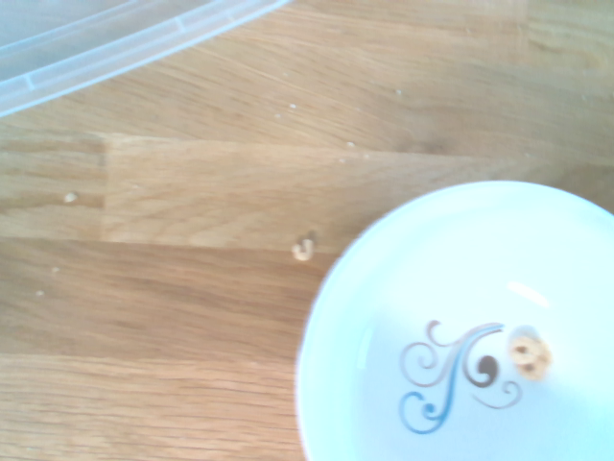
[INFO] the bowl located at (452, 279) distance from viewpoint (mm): 259
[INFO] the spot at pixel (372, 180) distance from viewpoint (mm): 277
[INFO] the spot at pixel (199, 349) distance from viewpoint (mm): 259
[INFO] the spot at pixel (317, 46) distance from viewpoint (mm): 287
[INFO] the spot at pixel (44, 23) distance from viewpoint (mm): 278
